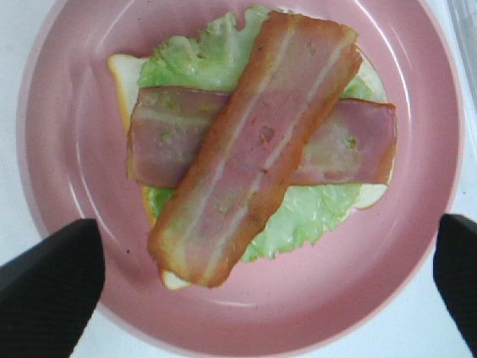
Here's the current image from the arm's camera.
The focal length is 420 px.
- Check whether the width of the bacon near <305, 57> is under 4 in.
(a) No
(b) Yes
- b
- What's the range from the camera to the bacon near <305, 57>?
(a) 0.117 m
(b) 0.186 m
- b
